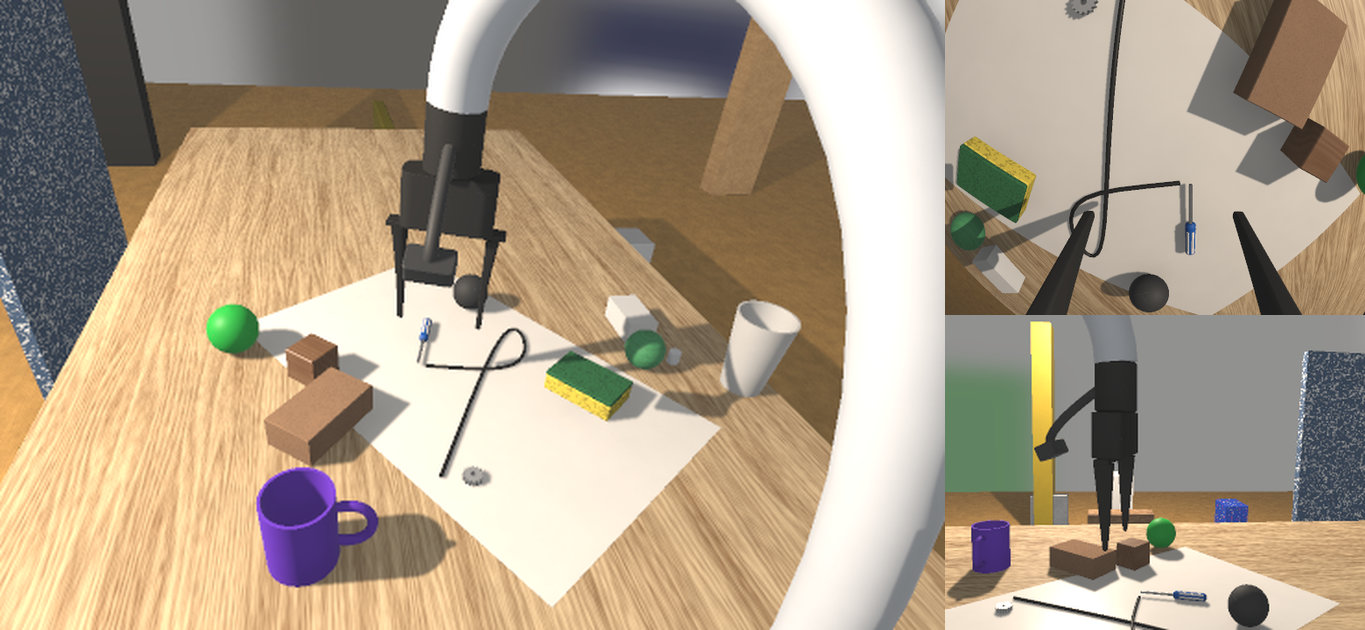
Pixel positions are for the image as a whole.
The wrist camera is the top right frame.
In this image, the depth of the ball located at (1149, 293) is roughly 27.6 centimeters.
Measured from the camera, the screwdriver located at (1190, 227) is 26.7 centimeters away.
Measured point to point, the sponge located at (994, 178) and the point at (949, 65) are 15.0 centimeters apart.
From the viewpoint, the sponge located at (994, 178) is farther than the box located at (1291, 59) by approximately 6.2 centimeters.
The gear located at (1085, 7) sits 17.6 centimeters from the camera.
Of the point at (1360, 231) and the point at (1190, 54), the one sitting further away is the point at (1360, 231).
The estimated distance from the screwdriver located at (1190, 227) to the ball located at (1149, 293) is 10.8 centimeters.
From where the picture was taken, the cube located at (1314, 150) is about 18.7 centimeters away.
